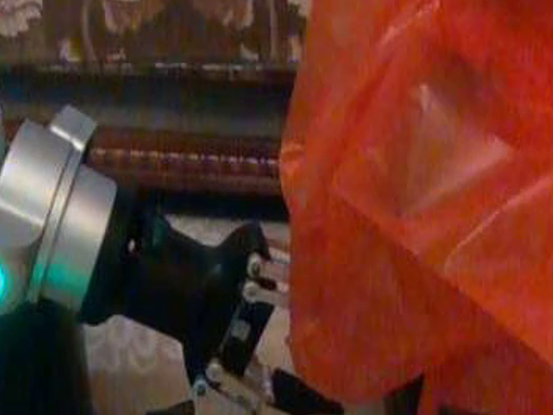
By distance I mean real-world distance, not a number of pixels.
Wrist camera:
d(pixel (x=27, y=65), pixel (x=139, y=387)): 19.3in.
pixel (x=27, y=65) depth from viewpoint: 36.0in.
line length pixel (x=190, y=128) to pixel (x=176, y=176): 3.1in.
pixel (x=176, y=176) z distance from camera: 40.9in.
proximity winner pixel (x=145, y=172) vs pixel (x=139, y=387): Pixel (x=139, y=387).
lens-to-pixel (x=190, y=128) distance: 40.5in.
